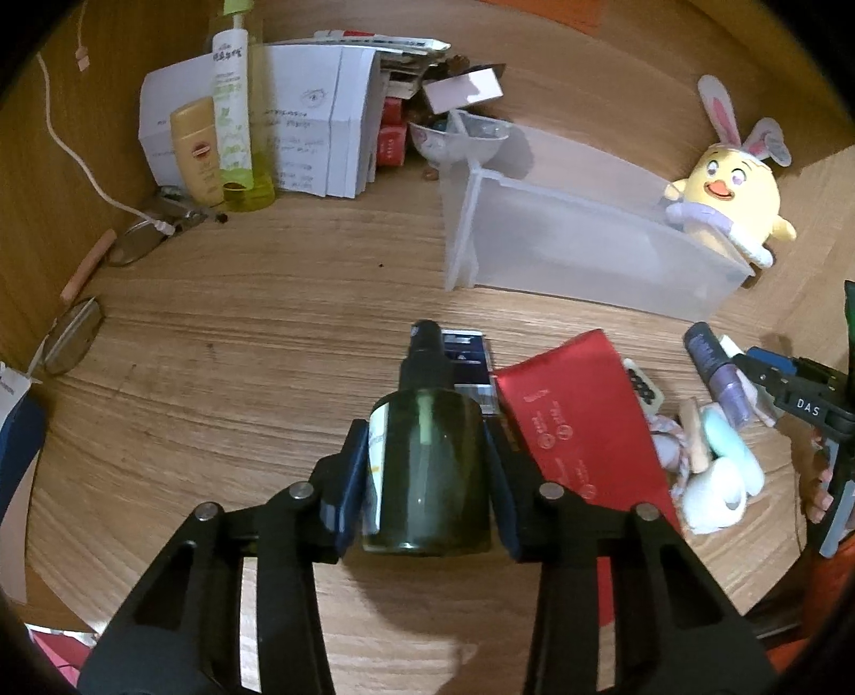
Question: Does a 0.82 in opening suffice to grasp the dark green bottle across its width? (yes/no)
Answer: No

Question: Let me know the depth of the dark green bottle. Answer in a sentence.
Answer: Measured from the camera, the dark green bottle is 3.1 in away.

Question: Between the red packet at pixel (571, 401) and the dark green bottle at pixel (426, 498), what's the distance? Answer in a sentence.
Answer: The estimated distance from the dark green bottle at pixel (426, 498) to the red packet at pixel (571, 401) is 2.7 in.

